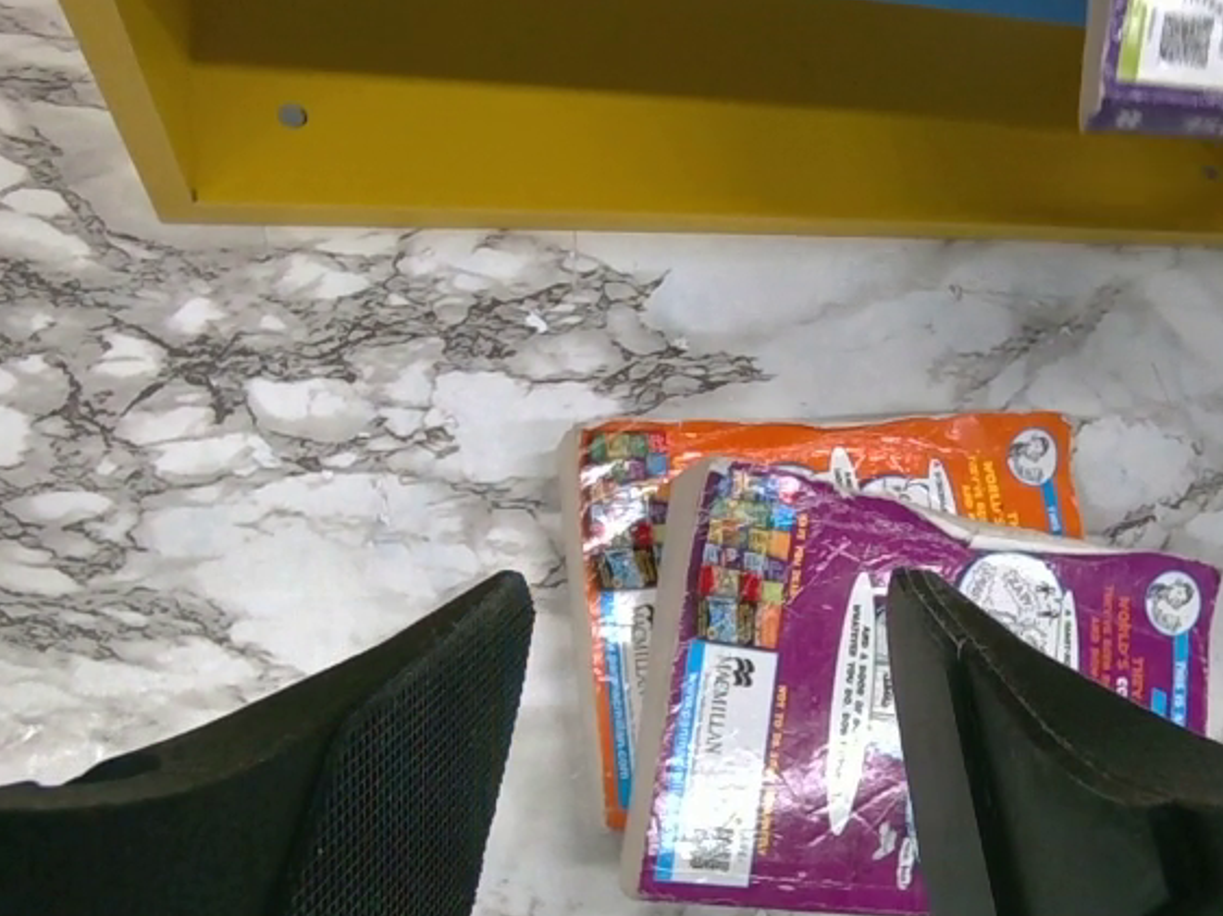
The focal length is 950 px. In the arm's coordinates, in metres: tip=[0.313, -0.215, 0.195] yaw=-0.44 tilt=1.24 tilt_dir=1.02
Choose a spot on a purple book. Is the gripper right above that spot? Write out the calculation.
Purple book: pixel (773, 825)
Going straight down, the gripper lands at: (550, 707)
Gap right in the image ≈ 0.061 m
Gap up in the image ≈ -0.036 m
Image right, in the arm's axes = (cos(yaw), sin(yaw)) = (cos(-0.44), sin(-0.44)) = (0.905, -0.426)
Image up, in the arm's axes = (-sin(yaw), cos(yaw)) = (0.426, 0.905)
Move = gap right × image right + gap up × image up = 0.061 × (0.905, -0.426) + (-0.036) × (0.426, 0.905) = (0.040, -0.059) m
Target = tip + move = (0.313, -0.215) + (0.040, -0.059) = (0.353, -0.274) m
Distance to move = √(0.040² + (-0.059)²) = 0.071 m
Lined up (within 0.02 m)? 0.071 ≥ 0.02, so no
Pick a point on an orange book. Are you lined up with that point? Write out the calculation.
Orange book: pixel (978, 466)
Going straight down, the gripper lands at: (550, 707)
Gap right in the image ≈ 0.152 m
Gap up in the image ≈ 0.093 m
Image right, in the arm's axes = (cos(yaw), sin(yaw)) = (cos(-0.44), sin(-0.44)) = (0.905, -0.426)
Image up, in the arm's axes = (-sin(yaw), cos(yaw)) = (0.426, 0.905)
Move = gap right × image right + gap up × image up = 0.152 × (0.905, -0.426) + 0.093 × (0.426, 0.905) = (0.177, 0.019) m
Target = tip + move = (0.313, -0.215) + (0.177, 0.019) = (0.490, -0.196) m
Distance to move = √(0.177² + 0.019²) = 0.178 m
Lined up (within 0.02 m)? 0.178 ≥ 0.02, so no
